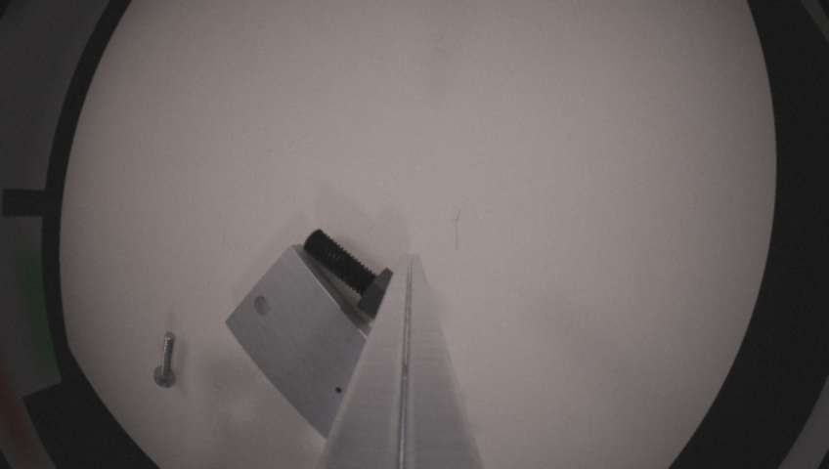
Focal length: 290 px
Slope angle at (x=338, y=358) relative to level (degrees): 0 degrees
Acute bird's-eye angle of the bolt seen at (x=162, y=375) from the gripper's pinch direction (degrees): 61 degrees
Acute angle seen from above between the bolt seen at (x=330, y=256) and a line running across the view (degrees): 36 degrees
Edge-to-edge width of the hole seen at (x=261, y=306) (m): 0.013 metres
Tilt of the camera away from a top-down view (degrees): 7 degrees
